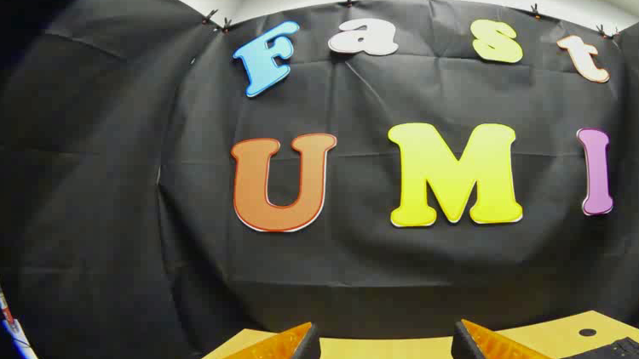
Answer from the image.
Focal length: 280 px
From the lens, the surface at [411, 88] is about 67.9 centimetres away.
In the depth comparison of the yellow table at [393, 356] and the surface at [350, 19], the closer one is the yellow table at [393, 356].
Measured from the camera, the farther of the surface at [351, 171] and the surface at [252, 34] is the surface at [252, 34].
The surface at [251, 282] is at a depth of 68.3 centimetres.
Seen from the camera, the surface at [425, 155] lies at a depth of 63.1 centimetres.
